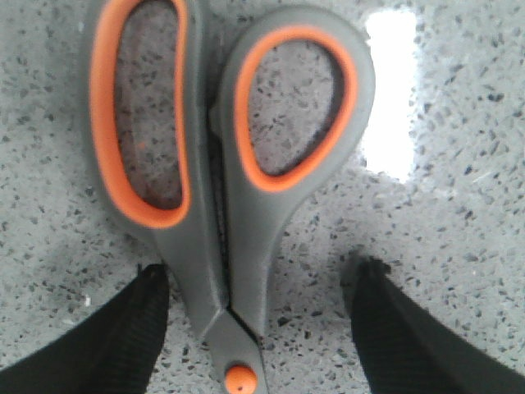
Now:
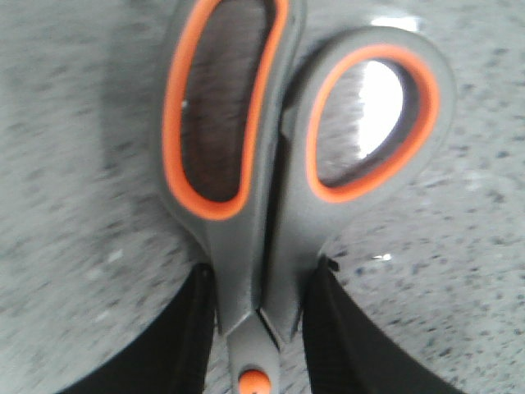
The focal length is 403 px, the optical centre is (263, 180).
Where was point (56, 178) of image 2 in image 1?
[22, 227]
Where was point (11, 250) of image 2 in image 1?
out of view
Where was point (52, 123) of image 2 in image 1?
[14, 173]
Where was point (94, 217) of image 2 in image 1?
[64, 263]
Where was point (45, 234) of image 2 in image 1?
[18, 283]
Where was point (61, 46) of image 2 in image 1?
[15, 97]
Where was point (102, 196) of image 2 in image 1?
[69, 242]
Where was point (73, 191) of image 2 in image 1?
[41, 239]
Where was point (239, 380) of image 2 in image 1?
moved
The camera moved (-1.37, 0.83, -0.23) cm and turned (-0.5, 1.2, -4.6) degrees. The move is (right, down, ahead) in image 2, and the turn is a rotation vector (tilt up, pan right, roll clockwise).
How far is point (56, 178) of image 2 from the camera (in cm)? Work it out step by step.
Match in image 1: (22, 227)
Lens distortion: small
Corrected for the turn = (22, 227) rotated by (0.5, -1.2, 4.6) degrees = (8, 204)
Parallax in x = 8 - 56 = -48 px
Pixels from centre = 8 - 263 = -255 px
Depth = (focal length × move right - pixels from centre × move ahead) / parallax = (403 × (-1.37) - (-255) × (-0.23)) / (-48) = (-552.11 - 58.65) / (-48) = -610.76 / (-48) = 12.7 cm
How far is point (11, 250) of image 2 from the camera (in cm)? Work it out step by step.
Match in image 1: out of view, so can't triangulate
Depth by eye ≈ 13.9 cm
